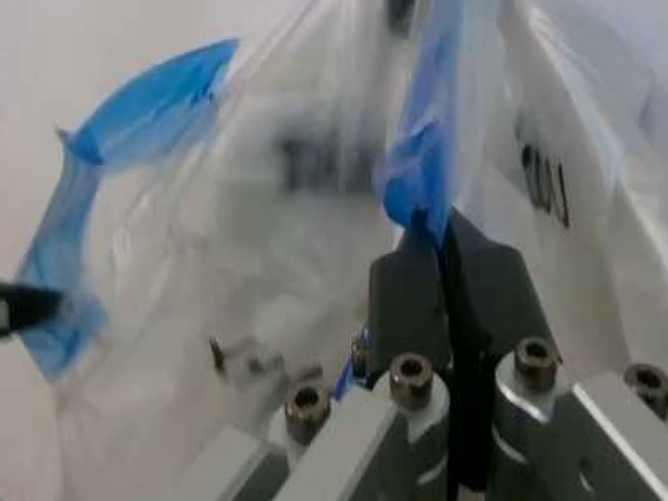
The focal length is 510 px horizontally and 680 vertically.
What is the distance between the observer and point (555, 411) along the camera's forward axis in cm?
7.9

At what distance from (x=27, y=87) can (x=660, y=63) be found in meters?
0.76

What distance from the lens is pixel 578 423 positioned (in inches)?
2.88

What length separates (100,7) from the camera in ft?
2.05

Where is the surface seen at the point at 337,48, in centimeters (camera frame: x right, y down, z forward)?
(0.3, -11.3, 37.9)

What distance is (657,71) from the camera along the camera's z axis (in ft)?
1.02

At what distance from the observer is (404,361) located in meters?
0.09

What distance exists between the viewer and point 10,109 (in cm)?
75.9

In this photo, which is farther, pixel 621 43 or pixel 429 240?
pixel 621 43

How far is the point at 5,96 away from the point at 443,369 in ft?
2.79

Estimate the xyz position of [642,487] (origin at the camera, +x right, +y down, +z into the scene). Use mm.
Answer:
(39, 22, 61)

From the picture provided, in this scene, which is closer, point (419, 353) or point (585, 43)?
point (419, 353)

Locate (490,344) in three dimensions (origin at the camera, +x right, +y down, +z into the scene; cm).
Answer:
(2.9, 1.3, 9.3)

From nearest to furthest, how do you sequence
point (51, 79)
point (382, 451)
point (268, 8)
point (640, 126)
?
point (382, 451) < point (640, 126) < point (268, 8) < point (51, 79)

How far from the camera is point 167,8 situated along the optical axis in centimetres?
55.8

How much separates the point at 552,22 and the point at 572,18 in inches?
0.54

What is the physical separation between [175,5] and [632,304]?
484mm

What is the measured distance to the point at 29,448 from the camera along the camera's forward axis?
806mm

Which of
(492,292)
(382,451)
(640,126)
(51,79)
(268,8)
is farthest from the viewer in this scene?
(51,79)

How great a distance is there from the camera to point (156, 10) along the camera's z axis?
0.57 metres

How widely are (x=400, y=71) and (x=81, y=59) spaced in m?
0.47

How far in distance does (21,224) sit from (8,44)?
189 millimetres

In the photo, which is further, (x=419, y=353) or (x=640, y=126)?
(x=640, y=126)
